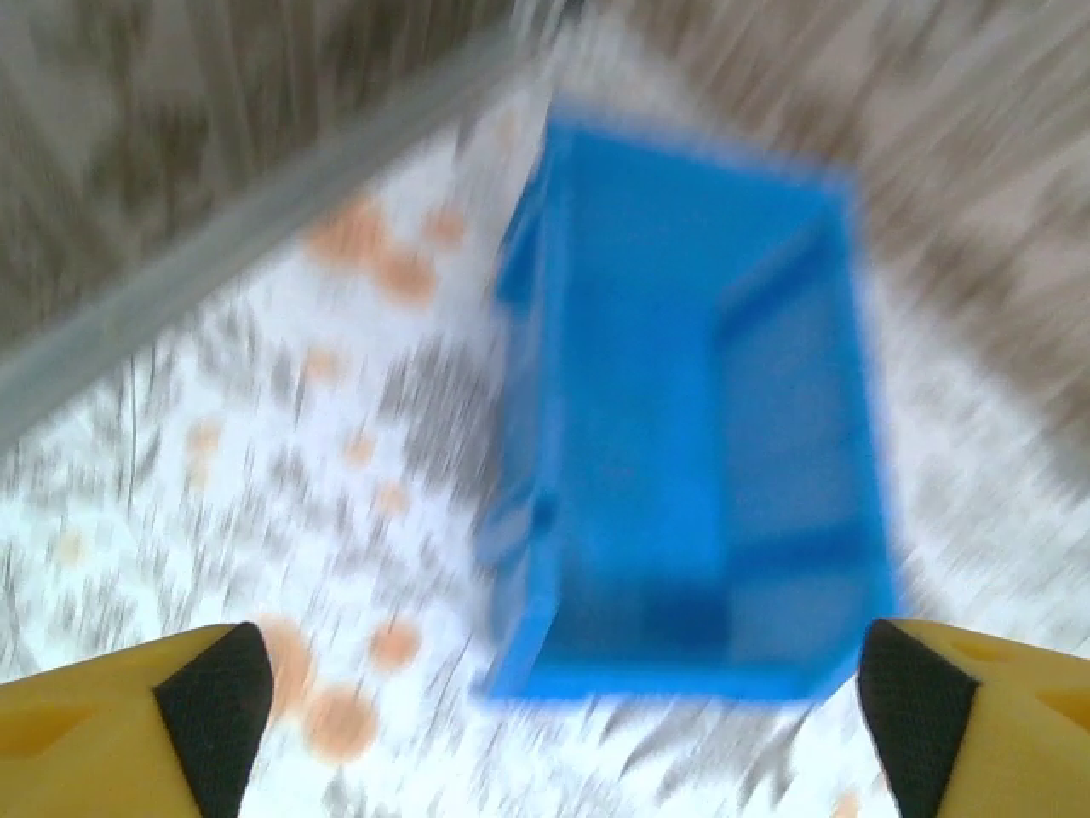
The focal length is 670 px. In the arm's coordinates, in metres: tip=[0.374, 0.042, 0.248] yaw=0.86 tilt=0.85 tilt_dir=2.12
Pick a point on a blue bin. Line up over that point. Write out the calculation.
Blue bin: at (683, 535)
Spot straight below the gripper: (394, 649)
Offset right in the image ≈ 0.150 m
Offset up in the image ≈ 0.056 m
Image right, in the arm's axes = (cos(yaw), sin(yaw)) = (cos(0.86), sin(0.86)) = (0.652, 0.758)
Image up, in the arm's axes = (-sin(yaw), cos(yaw)) = (-0.758, 0.652)
Move = offset right × image right + offset up × image up = 0.150 × (0.652, 0.758) + 0.056 × (-0.758, 0.652) = (0.055, 0.150) m
New position = tip + move = (0.374, 0.042) + (0.055, 0.150) = (0.429, 0.192) m
Distance to move = √(0.055² + 0.150²) = 0.160 m
Lined up before the move (within 0.02 m)? 0.160 ≥ 0.02, so no
